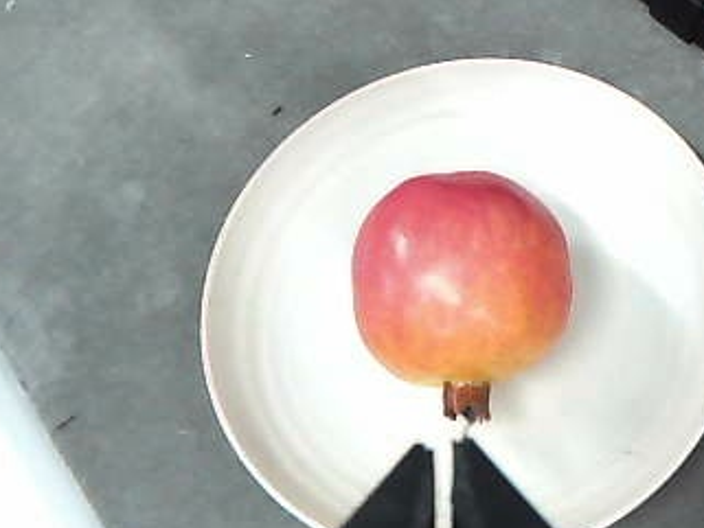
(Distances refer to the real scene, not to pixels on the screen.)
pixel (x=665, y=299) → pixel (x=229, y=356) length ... 0.17 metres
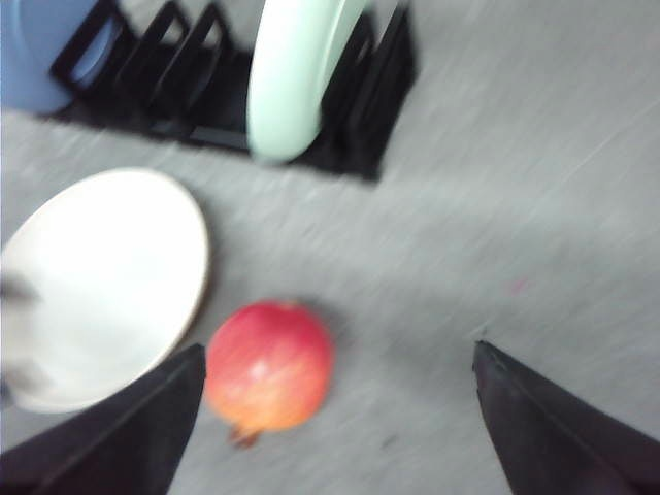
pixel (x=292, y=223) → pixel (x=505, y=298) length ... 0.17 metres
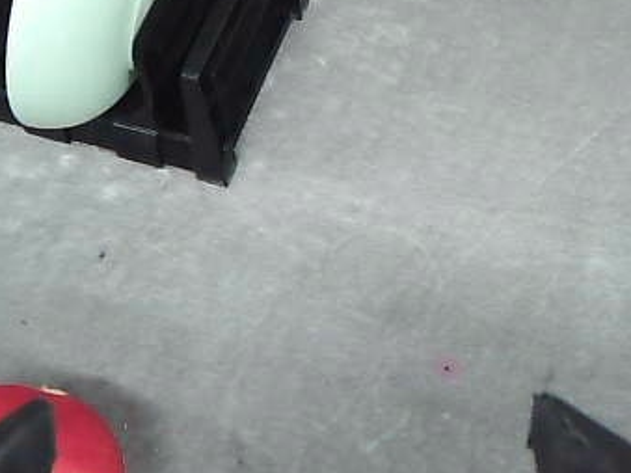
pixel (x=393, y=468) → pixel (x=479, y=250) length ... 0.10 metres
